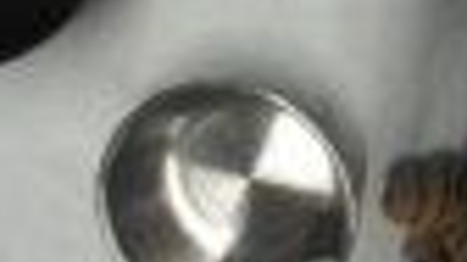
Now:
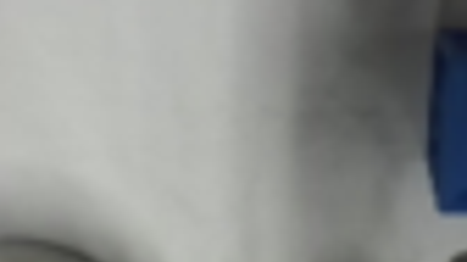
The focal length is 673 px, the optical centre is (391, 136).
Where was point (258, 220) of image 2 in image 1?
[432, 83]
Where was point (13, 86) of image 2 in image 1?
out of view
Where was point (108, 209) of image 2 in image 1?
[321, 66]
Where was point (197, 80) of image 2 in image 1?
out of view
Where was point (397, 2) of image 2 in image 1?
out of view
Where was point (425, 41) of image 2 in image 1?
out of view
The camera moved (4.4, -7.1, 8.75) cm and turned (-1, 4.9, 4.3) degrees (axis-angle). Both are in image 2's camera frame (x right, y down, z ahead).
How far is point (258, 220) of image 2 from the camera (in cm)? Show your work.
Match in image 1: (432, 83)
Lens distortion: small
With the camera's turn undone = (432, 83) rotated by (1, -4.9, -4.3) degrees = (370, 70)
Shift in y = 70 − 220 = -150 px
Pixels from centre = 70 − 136 = -66 px
Depth = (focal length × move down − pixels from centre × move ahead) ÷ shift = (673 × (-7.1) − (-66) × 8.75) ÷ (-150) = (-4778.3 − (-577.5)) ÷ (-150) = -4200.8 ÷ (-150) = 28.0 cm
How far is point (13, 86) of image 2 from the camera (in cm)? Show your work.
Match in image 1: out of view, so can't triangulate
Depth by eye ≈ 26.2 cm
